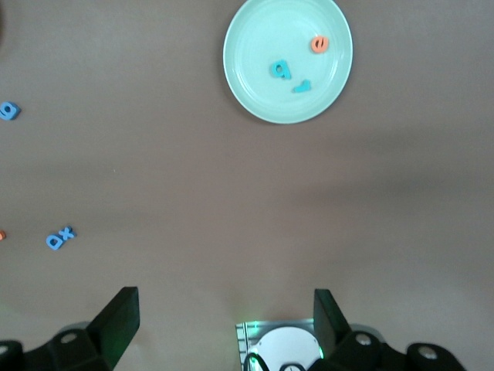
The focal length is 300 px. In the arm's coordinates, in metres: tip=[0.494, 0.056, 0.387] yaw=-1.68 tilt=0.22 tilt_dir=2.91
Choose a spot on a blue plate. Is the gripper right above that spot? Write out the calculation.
Blue plate: at (270, 31)
Where the gripper would land: (246, 148)
Offset right in the image ≈ 0.040 m
Offset up in the image ≈ 0.186 m
Image right, in the arm's axes = (cos(yaw), sin(yaw)) = (cos(-1.68), sin(-1.68)) = (-0.109, -0.994)
Image up, in the arm's axes = (-sin(yaw), cos(yaw)) = (0.994, -0.109)
Move = offset right × image right + offset up × image up = 0.040 × (-0.109, -0.994) + 0.186 × (0.994, -0.109) = (0.181, -0.060) m
Goal = tip + move = (0.494, 0.056) + (0.181, -0.060) = (0.675, -0.004) m
Length of the move = √(0.181² + (-0.060)²) = 0.191 m
Lined up (within 0.02 m)? 0.191 ≥ 0.02, so no
